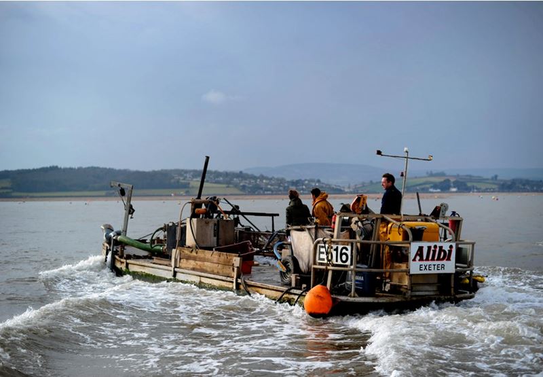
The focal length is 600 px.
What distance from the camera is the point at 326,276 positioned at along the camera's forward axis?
475 inches

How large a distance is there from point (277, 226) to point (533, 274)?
98.3 ft

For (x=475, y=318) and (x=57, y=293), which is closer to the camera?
(x=475, y=318)

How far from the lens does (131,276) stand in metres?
19.0

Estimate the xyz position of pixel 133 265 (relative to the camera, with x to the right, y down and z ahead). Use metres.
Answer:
(-4.36, 2.42, 18.92)

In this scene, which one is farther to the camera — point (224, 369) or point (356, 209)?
point (356, 209)

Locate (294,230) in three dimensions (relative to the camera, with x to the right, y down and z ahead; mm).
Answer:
(510, 917, 13047)

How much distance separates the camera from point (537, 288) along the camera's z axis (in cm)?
1639

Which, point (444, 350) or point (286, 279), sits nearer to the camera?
point (444, 350)

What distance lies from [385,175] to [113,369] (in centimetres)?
651

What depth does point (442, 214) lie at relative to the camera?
1241cm

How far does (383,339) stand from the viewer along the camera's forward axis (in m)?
9.95

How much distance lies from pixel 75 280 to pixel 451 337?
46.6 feet

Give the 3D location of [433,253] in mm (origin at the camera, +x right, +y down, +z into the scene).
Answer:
(3085, 1229, 11414)

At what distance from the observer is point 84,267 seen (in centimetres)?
2233

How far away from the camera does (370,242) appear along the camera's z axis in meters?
11.0

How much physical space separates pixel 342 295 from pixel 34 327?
600 centimetres

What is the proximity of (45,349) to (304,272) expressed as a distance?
17.5 ft

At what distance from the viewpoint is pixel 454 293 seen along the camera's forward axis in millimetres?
11930

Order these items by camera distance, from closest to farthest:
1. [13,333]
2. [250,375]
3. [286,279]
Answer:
[250,375]
[13,333]
[286,279]

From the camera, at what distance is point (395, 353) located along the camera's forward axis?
30.2 feet

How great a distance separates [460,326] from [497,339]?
33.3 inches

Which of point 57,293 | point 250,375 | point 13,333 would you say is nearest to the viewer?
point 250,375
